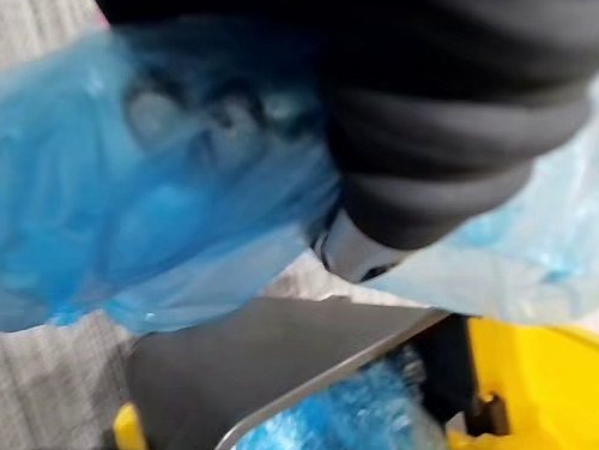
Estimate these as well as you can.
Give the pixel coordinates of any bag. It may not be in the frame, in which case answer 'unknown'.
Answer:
119,186
